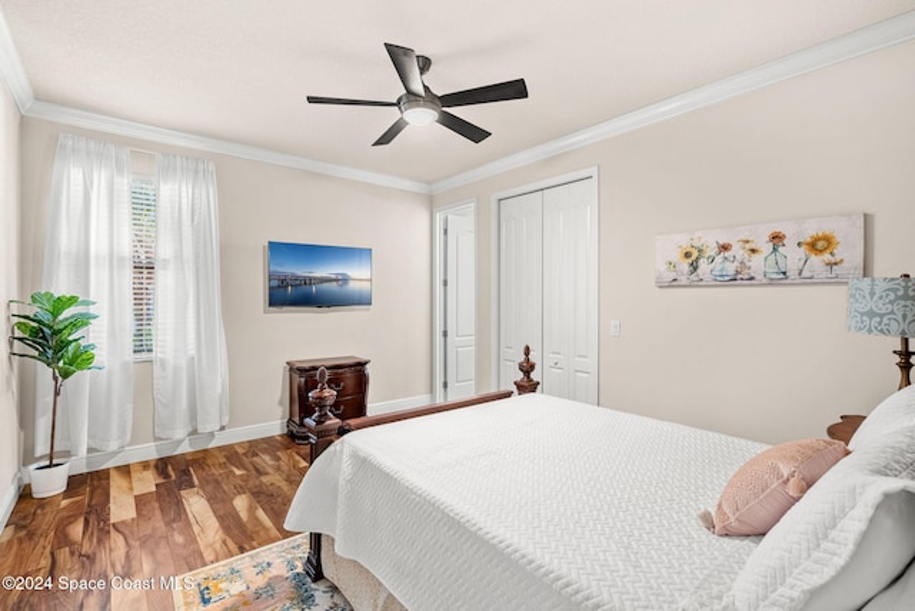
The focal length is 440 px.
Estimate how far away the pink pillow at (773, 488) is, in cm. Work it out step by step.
Edges: (719, 536), (820, 438)
Actual size ≈ 36.9 cm
Apparent size = √((820 - 719)² + (536 - 438)²) = 141 px
Depth = focal length × actual size / apparent size = 440 × 36.9 / 141 = 115.1 cm
